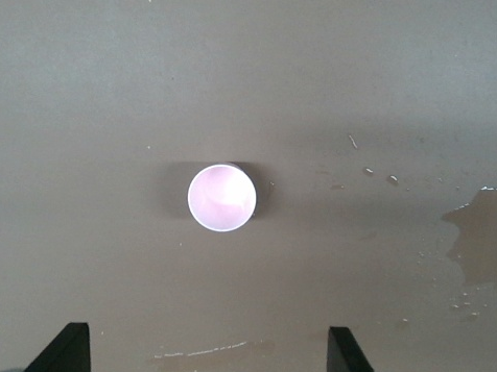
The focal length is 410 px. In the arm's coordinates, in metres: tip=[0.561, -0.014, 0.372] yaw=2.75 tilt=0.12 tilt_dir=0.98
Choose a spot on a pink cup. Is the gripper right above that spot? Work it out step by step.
Pink cup: pixel (221, 192)
Going straight down, the gripper lands at: (233, 186)
Error right in the picture ~ -0.015 m
Error up in the picture ~ -0.007 m
Picture right, in the arm's axes = (cos(yaw), sin(yaw)) = (cos(2.75), sin(2.75)) = (-0.924, 0.382)
Picture up, in the arm's axes = (-sin(yaw), cos(yaw)) = (-0.382, -0.924)
Move = error right * picture right + error up * picture up = -0.015 * (-0.924, 0.382) + (-0.007) * (-0.382, -0.924) = (0.017, 0.001) m
Goal = tip + move = (0.561, -0.014) + (0.017, 0.001) = (0.578, -0.013) m
Length of the move = sqrt(0.017**2 + 0.001**2) = 0.017 m
Lined up (within 0.02 m)? 0.017 < 0.02, so yes
